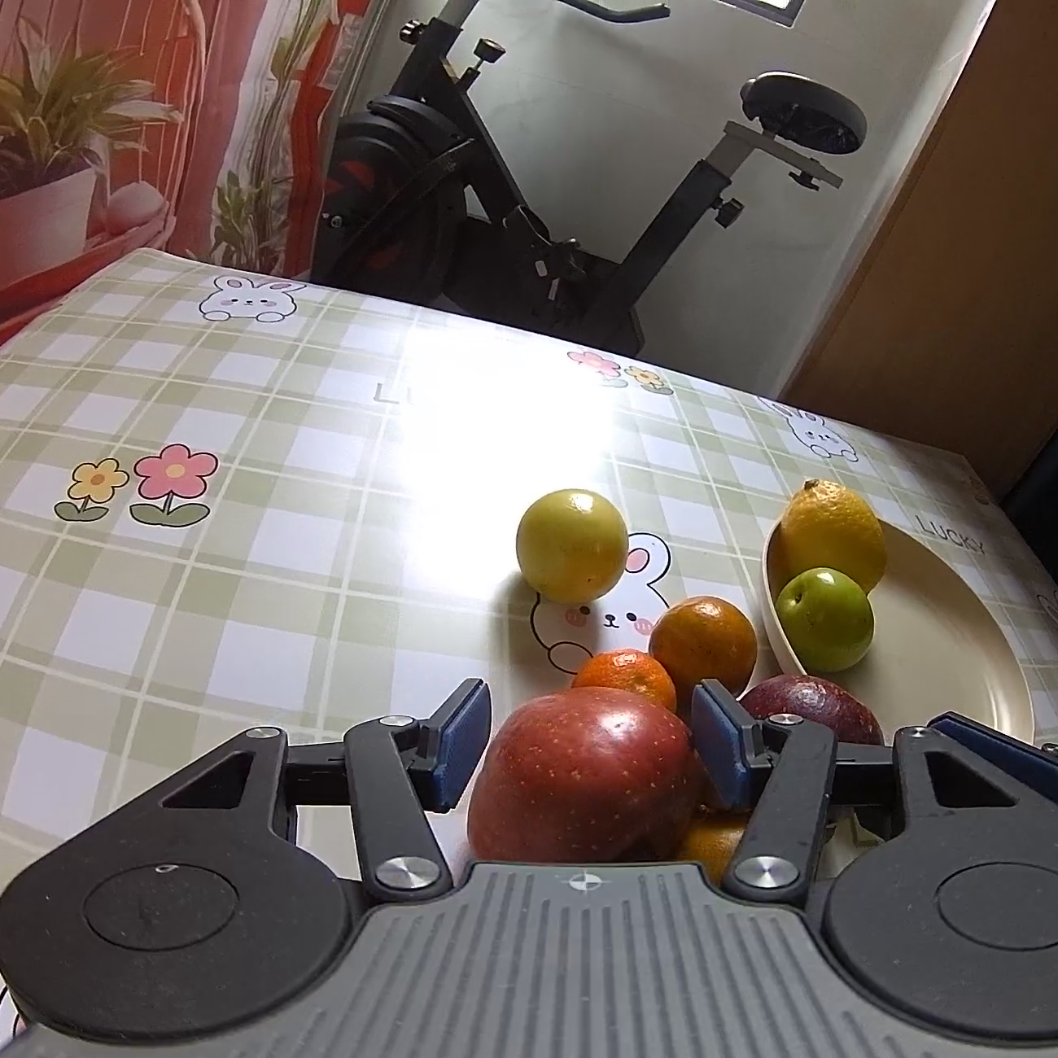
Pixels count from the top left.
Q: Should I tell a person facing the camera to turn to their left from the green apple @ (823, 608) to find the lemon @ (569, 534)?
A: No
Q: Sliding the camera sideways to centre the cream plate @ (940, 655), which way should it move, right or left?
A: Right
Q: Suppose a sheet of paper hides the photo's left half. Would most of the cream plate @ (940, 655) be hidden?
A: No
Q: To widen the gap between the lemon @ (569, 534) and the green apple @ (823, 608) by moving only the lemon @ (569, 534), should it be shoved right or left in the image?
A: Left
